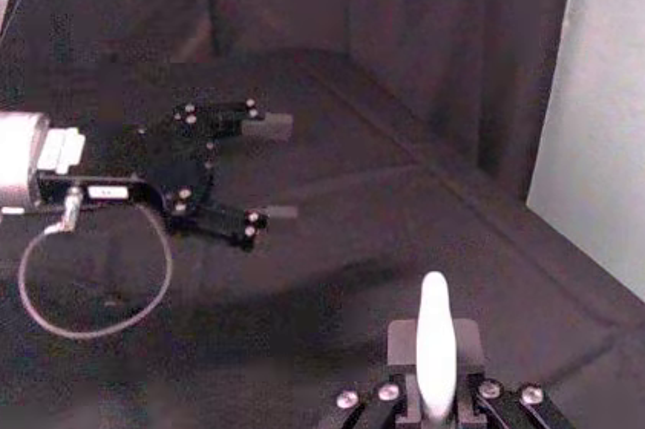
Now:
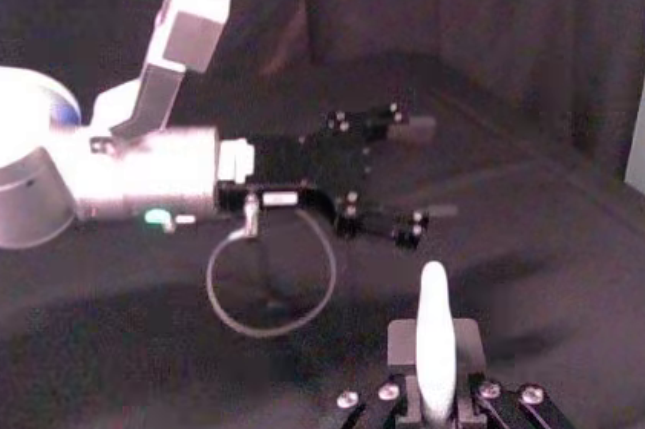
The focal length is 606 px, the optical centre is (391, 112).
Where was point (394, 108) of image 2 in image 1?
[251, 103]
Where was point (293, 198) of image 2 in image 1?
[123, 192]
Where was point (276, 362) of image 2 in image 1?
[99, 365]
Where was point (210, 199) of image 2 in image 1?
[26, 190]
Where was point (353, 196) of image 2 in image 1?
[185, 193]
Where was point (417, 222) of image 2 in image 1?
[251, 223]
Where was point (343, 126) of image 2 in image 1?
[191, 119]
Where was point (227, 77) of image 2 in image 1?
[117, 63]
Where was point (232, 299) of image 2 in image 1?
[59, 298]
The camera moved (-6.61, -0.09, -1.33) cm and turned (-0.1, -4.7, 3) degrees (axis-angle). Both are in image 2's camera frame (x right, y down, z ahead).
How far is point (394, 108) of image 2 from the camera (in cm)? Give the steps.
Match in image 1: (251, 103)
Lens distortion: small
Corrected for the turn = (251, 103) rotated by (0.1, 4.7, -3) degrees = (302, 108)
Parallax in x = 302 − 394 = -92 px
Pixels from centre = 302 − 391 = -89 px
Depth = (focal length × move right − pixels from centre × move ahead) ÷ parallax = (606 × (-6.61) − (-89) × (-1.33)) ÷ (-92) = (-4005.66 − 118.37) ÷ (-92) = -4124.03 ÷ (-92) = 44.8 cm
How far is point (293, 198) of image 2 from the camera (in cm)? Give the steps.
Match in image 1: (123, 192)
Lens distortion: small
Corrected for the turn = (123, 192) rotated by (0.1, 4.7, -3) degrees = (185, 201)
Parallax in x = 185 − 293 = -108 px
Pixels from centre = 185 − 391 = -206 px
Depth = (focal length × move right − pixels from centre × move ahead) ÷ parallax = (606 × (-6.61) − (-206) × (-1.33)) ÷ (-108) = (-4005.66 − 273.98) ÷ (-108) = -4279.64 ÷ (-108) = 39.6 cm
